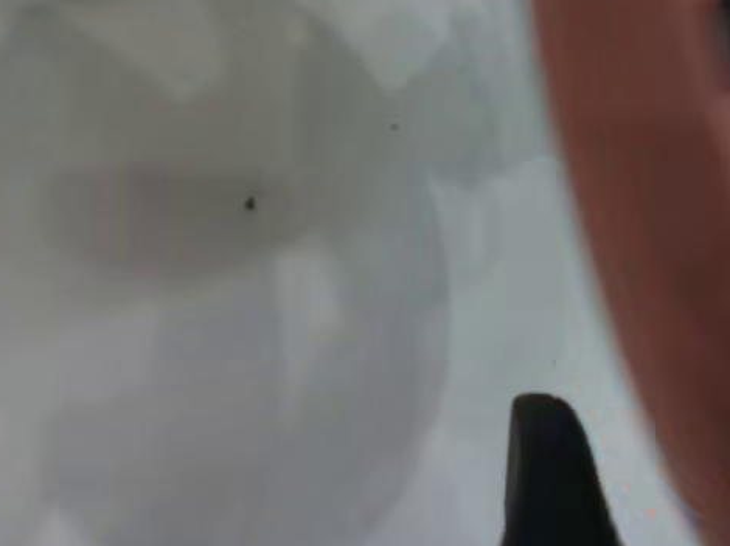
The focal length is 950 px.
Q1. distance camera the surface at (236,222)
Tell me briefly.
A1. 31.3 cm or so.

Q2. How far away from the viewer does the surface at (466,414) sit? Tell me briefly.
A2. Roughly 37.7 cm from the viewpoint.

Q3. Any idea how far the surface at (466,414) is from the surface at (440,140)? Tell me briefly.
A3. Approximately 11.3 cm.

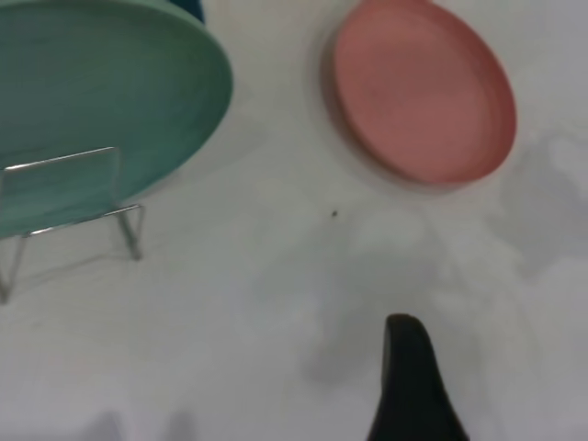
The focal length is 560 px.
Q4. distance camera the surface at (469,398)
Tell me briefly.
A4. 45.2 cm or so.

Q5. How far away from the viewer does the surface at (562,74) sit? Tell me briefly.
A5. Roughly 65.0 cm from the viewpoint.

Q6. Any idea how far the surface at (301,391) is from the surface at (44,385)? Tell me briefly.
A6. Approximately 16.7 cm.

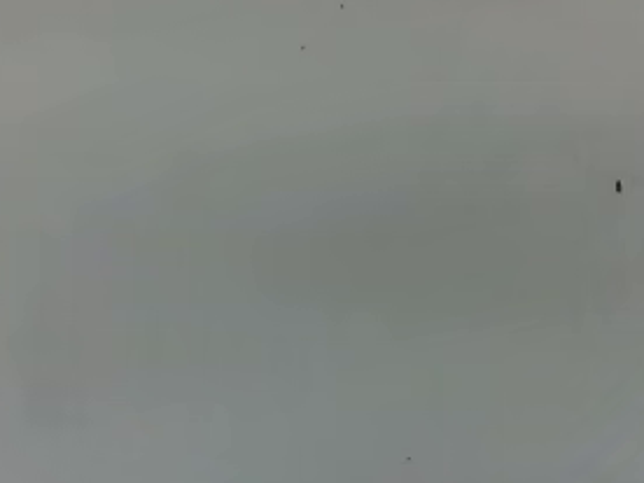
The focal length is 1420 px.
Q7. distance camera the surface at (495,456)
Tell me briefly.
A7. 41.1 cm or so.

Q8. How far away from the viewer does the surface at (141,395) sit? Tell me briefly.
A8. Roughly 42.5 cm from the viewpoint.

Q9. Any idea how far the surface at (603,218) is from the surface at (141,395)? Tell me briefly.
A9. Approximately 15.0 cm.

